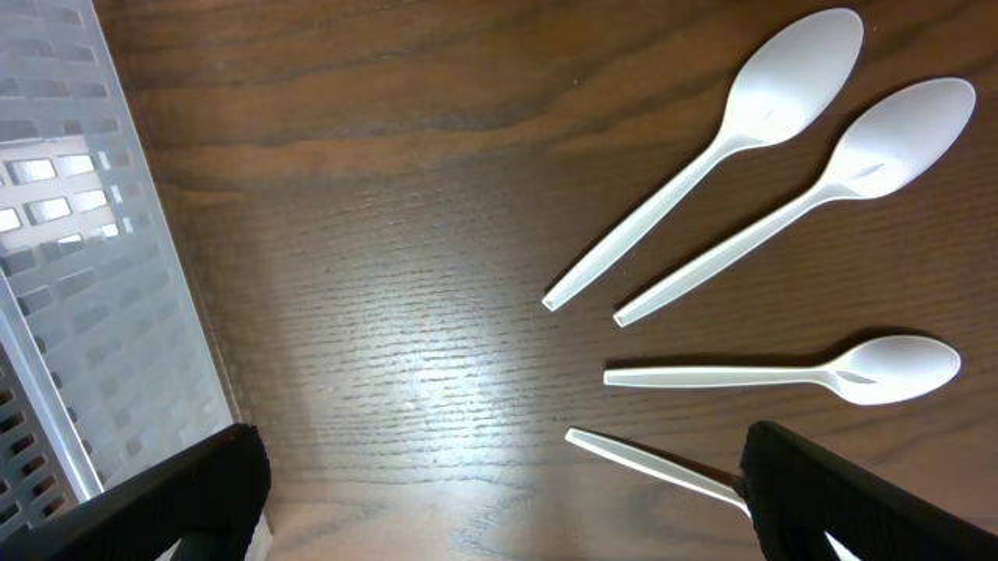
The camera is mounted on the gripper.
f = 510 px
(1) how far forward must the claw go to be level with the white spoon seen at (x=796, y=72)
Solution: Around 142 millimetres forward.
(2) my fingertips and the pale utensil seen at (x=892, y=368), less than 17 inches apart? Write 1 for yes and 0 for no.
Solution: 1
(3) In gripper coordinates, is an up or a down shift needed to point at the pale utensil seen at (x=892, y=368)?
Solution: The gripper should go down.
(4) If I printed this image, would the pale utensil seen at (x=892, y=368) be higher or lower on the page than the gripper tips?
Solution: In the image, the pale utensil seen at (x=892, y=368) appears higher than the gripper tips.
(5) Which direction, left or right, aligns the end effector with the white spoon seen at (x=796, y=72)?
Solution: Right, I think.
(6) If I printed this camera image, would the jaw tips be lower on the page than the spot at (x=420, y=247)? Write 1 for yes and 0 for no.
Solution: 1.
